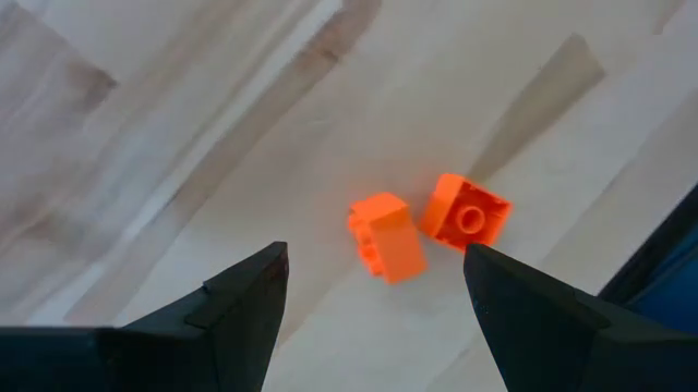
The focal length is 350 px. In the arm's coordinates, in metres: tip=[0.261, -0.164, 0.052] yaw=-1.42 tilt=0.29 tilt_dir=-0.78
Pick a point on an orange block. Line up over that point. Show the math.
Orange block: at (382, 227)
Going straight down, the gripper lands at: (340, 213)
Offset right in the picture ≈ 0.011 m
Offset up in the picture ≈ 0.000 m
Picture right, in the arm's axes = (cos(yaw), sin(yaw)) = (cos(-1.42), sin(-1.42)) = (0.150, -0.989)
Picture up, in the arm's axes = (-sin(yaw), cos(yaw)) = (0.989, 0.150)
Move = offset right × picture right + offset up × picture up = 0.011 × (0.150, -0.989) + 0.000 × (0.989, 0.150) = (0.002, -0.011) m
New position = tip + move = (0.261, -0.164) + (0.002, -0.011) = (0.263, -0.175) m
Length of the move = √(0.002² + (-0.011)²) = 0.011 m
Already lined up (within 0.02 m)? 0.011 < 0.02, so yes
